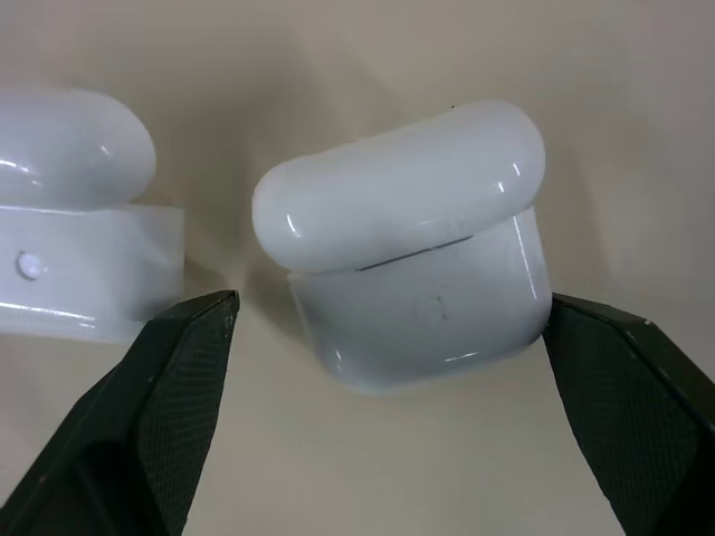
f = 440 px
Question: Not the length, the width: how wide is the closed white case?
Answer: around 5 cm

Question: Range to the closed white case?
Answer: around 8 cm

